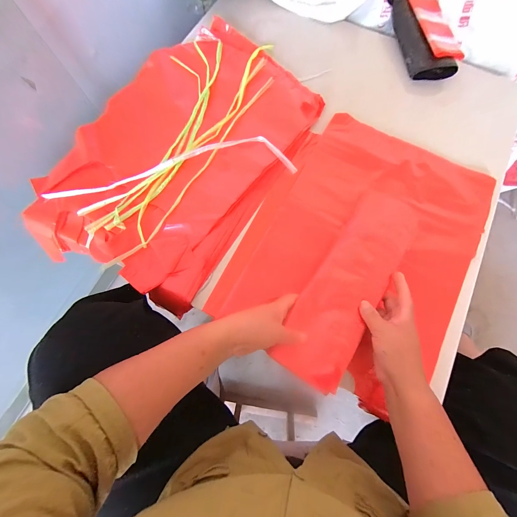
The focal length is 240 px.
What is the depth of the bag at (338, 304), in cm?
39.5
